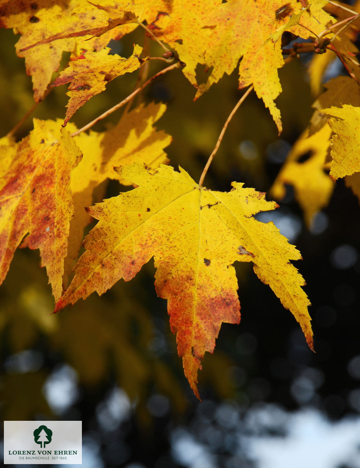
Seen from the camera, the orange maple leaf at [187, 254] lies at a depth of 207 millimetres.
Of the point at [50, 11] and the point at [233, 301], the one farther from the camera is the point at [50, 11].
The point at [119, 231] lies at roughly 207 millimetres from the camera.
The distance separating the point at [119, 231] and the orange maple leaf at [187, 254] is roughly 26 millimetres.
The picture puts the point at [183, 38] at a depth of 222 millimetres.
